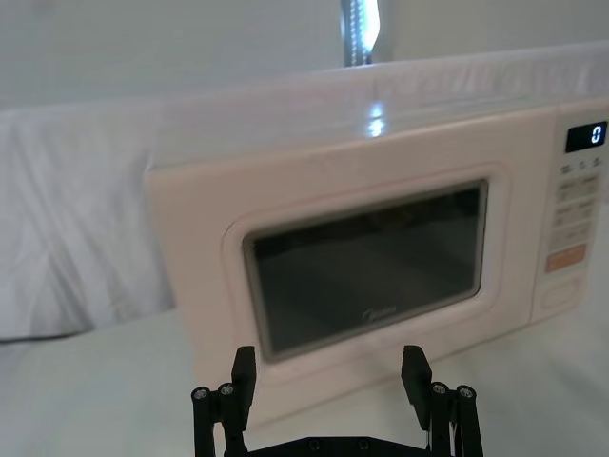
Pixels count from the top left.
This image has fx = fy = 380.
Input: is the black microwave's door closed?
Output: the door is closed, but the microwave is pale pink rather than black.
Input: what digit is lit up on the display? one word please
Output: zero
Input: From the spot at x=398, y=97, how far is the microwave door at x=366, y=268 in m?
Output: 0.434
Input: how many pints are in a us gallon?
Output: there are 8 pints in a us gallon.
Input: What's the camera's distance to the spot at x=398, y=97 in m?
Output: 0.655
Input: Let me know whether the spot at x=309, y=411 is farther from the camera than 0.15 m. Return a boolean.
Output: True
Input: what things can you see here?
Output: a pale pink microwave on a white surface, a white cloth behind it, a bright light at the top and black gripper fingers in front.
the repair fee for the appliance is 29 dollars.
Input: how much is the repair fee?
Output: the repair fee is 29 dollars.
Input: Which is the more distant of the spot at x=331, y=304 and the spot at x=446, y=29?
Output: spot at x=446, y=29
